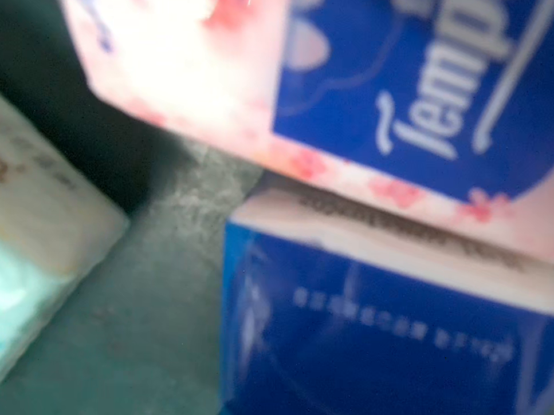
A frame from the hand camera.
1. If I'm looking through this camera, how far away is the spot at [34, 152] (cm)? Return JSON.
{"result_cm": 7.7}
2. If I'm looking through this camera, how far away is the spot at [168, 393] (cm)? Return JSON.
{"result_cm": 10.9}
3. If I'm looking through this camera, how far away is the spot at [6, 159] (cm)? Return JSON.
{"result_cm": 7.3}
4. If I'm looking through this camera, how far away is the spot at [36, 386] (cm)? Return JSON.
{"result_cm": 11.5}
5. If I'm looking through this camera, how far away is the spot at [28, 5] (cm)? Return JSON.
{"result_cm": 7.5}
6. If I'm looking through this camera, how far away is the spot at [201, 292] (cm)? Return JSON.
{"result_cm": 9.4}
